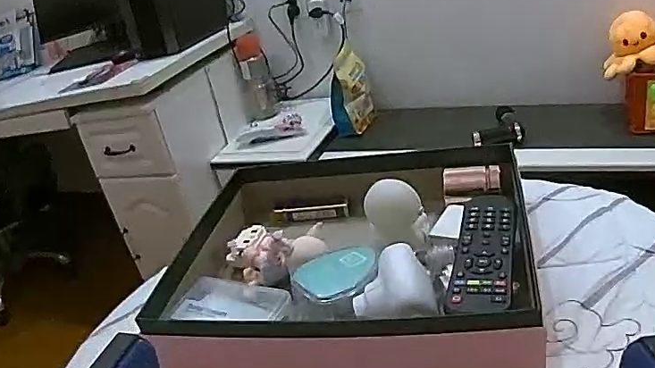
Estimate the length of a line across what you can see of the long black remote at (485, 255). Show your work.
True span: about 4.1 cm
Opposite edges: (456, 252), (513, 258)
Span in pixels = sqrt((513 - 456)^2 + (258 - 252)^2) = 57 px
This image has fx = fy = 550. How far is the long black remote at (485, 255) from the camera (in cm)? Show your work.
Distance = focal length * true span / span in pixels = 550 * 4.1 / 57 = 39.6 cm
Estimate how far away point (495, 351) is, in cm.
31.9
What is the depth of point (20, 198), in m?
1.66
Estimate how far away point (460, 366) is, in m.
0.33
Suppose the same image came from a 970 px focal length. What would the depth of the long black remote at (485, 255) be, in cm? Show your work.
Distance = focal length * true span / span in pixels = 970 * 4.1 / 57 = 69.8 cm
